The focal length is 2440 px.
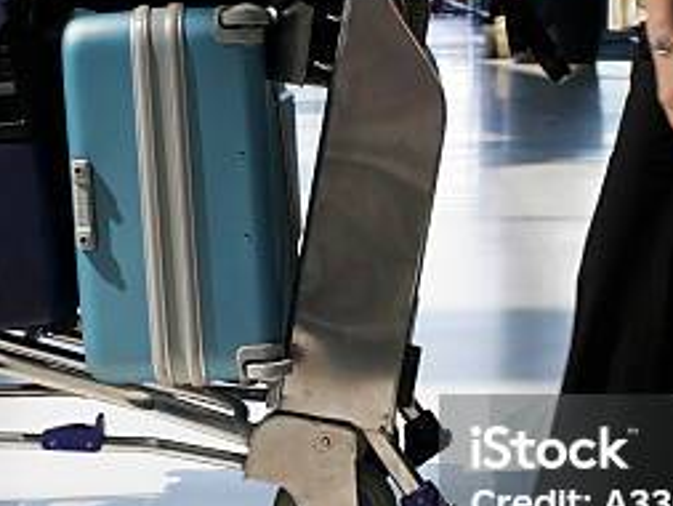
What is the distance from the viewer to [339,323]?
10.9ft

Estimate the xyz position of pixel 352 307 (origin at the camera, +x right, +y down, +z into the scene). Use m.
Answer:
(0.02, 0.07, 3.30)

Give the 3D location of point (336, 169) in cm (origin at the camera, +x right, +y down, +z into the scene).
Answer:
(0, -11, 327)

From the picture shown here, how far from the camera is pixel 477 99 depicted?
12.6 meters

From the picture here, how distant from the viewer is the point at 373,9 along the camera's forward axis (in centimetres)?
321

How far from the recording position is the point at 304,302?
10.9 ft

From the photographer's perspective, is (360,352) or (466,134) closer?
(360,352)

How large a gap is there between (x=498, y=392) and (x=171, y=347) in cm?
142

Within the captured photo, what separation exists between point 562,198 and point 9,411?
3736 mm

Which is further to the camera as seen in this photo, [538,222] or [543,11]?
[543,11]

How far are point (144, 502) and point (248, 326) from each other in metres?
0.63

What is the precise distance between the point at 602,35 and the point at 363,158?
13.3 m

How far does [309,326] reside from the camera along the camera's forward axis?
3.32m

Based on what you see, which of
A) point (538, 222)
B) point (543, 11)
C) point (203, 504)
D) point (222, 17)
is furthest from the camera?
point (543, 11)

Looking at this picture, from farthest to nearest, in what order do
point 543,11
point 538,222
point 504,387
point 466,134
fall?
1. point 543,11
2. point 466,134
3. point 538,222
4. point 504,387

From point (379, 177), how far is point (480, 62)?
12.8 meters

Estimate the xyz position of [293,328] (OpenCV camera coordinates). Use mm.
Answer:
(-58, 104, 3326)

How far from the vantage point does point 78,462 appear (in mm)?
4144

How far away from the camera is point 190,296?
333 centimetres

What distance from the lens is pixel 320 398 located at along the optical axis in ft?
11.0

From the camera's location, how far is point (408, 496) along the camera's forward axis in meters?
3.39

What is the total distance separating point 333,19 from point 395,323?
43 cm
